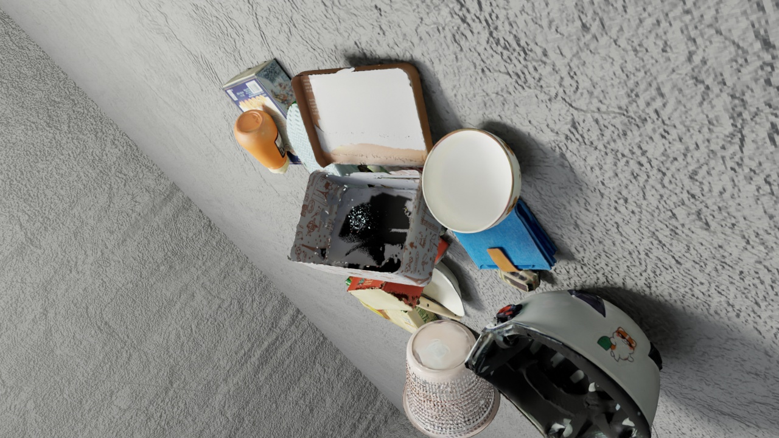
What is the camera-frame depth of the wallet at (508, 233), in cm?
73.4
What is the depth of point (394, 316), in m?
1.325
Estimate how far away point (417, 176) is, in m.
0.819
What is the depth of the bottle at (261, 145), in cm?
94.0
